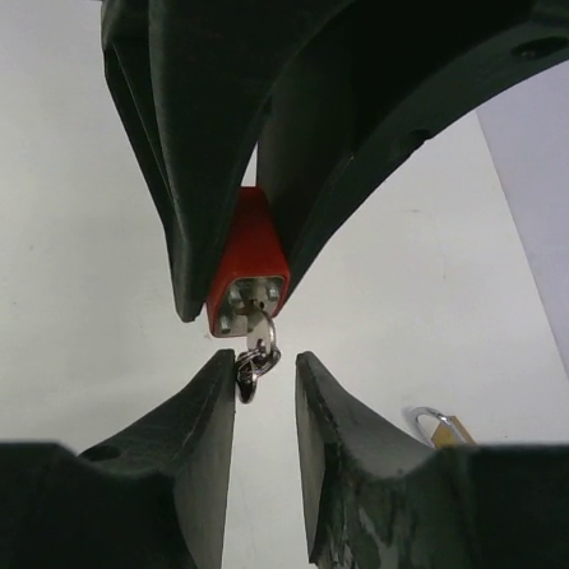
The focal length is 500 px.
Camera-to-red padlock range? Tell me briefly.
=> Looks like 4.9 in.
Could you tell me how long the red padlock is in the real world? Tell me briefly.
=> It comes to about 1.4 in.
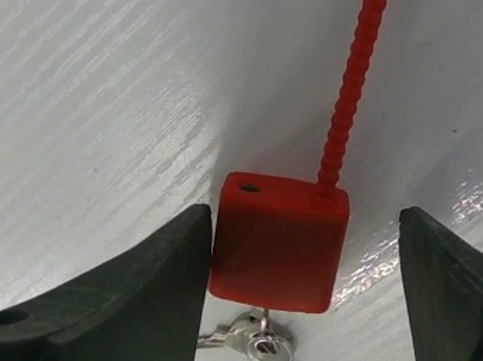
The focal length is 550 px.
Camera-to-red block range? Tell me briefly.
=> Looks like 5.4 in.
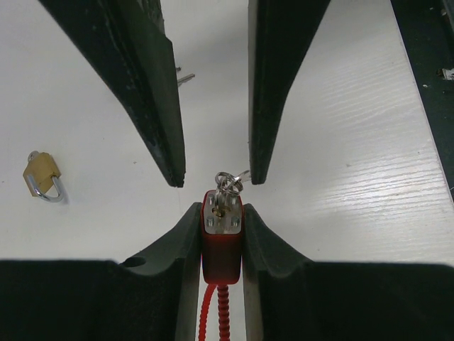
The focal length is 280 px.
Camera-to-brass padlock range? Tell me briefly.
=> Looks like 14.2 in.
